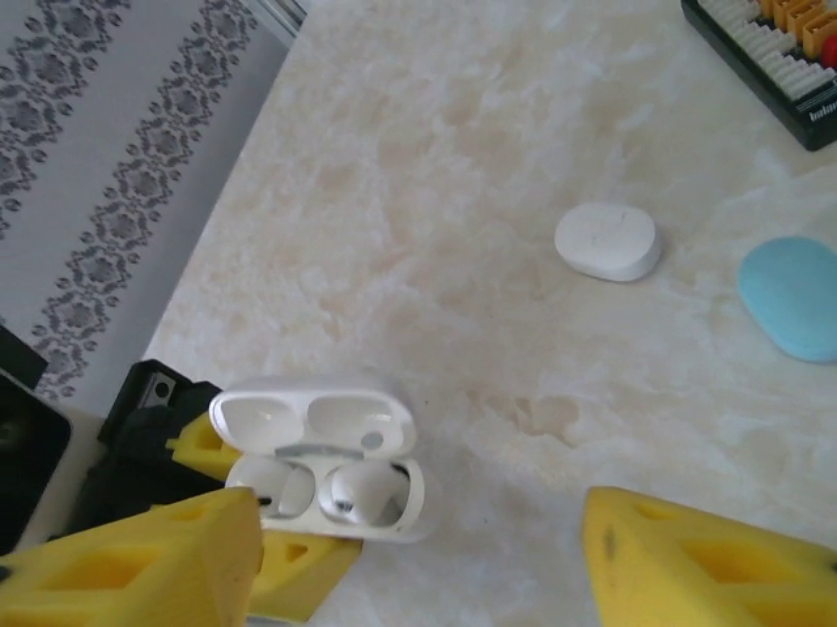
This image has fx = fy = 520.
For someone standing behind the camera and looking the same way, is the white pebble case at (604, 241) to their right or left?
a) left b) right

b

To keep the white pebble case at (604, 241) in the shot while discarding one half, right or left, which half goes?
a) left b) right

a

